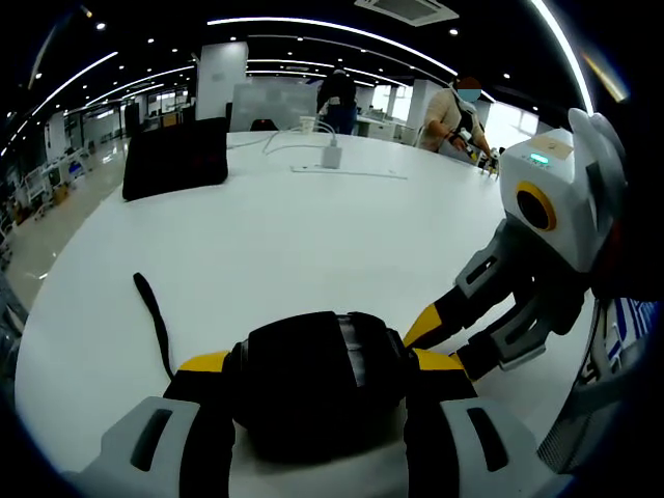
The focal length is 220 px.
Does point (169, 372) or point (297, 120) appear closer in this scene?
point (169, 372)

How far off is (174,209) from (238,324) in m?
0.252

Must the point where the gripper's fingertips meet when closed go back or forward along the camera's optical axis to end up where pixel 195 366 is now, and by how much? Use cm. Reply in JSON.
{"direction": "back", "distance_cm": 3.8}

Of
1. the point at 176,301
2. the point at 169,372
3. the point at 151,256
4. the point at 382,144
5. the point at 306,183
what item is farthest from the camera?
the point at 382,144

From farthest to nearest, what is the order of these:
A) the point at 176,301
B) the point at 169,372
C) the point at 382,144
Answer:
1. the point at 382,144
2. the point at 176,301
3. the point at 169,372

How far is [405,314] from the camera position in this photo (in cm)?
20.0

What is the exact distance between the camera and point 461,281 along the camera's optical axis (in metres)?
0.136

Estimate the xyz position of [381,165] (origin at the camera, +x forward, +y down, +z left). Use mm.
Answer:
(606, -260, -159)

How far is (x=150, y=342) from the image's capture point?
129 mm

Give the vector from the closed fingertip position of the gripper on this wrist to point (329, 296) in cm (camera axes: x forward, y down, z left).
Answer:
(9.3, -1.7, 0.2)

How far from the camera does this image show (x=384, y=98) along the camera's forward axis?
5162mm

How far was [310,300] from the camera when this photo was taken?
0.202 metres

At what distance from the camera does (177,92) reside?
3101 millimetres

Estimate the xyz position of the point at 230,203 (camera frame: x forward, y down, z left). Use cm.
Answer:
(32.2, -7.8, 15.5)

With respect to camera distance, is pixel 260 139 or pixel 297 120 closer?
pixel 260 139

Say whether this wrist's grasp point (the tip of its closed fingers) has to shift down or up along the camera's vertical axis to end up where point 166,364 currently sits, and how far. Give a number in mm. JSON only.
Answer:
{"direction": "down", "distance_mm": 27}

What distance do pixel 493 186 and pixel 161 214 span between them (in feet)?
4.132

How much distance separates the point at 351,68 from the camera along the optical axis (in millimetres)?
4588

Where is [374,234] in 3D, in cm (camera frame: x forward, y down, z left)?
(30.1, -2.5, -6.4)

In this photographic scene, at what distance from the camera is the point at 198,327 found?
0.516 ft

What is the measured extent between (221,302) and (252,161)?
43.3 cm

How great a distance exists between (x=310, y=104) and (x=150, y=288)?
115.2 cm

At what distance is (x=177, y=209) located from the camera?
0.967ft

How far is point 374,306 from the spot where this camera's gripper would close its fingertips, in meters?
0.098

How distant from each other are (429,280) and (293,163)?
428 millimetres

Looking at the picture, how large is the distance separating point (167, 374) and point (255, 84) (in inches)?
49.03

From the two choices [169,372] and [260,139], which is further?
[260,139]
